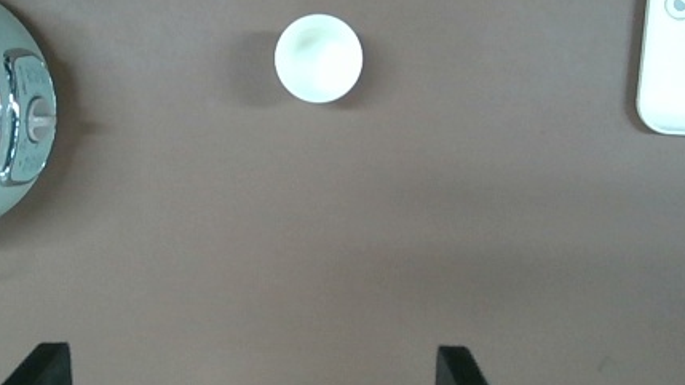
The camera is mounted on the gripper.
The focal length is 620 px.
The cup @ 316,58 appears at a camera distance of 557 millimeters.
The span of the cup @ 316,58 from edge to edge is 77 millimeters.
